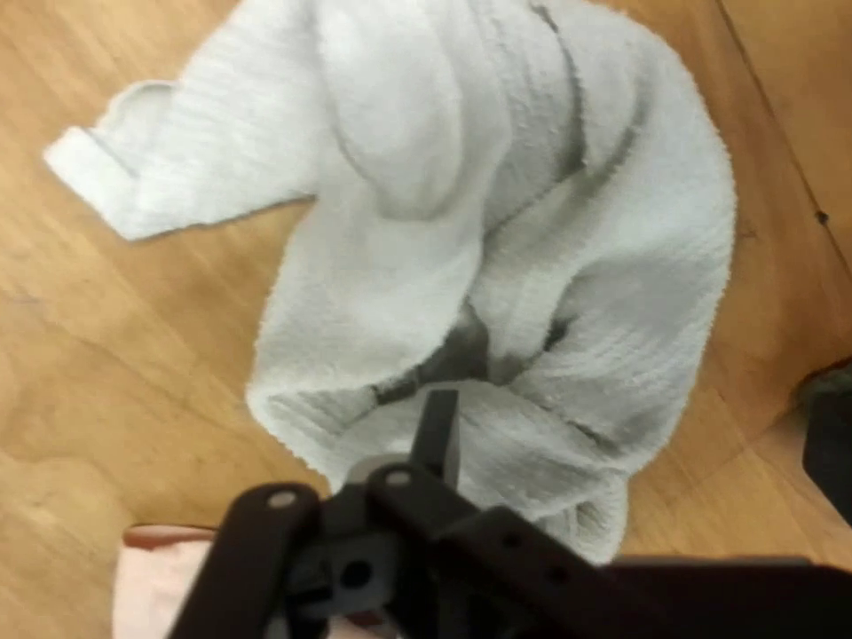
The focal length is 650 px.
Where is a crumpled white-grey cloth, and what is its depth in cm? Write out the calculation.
Location: (511, 267)
Edge pixels: (60, 137), (714, 315)
Size in pixels = sqrt((714 - 60)**2 + (315 - 137)**2) = 678 px
Actual size ~ 21.4 cm
Distance = focal length * actual size / size in pixels = 650 * 21.4 / 678 = 20.5 cm
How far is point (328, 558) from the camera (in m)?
0.109
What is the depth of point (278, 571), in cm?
9.1
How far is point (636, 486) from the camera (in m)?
0.283
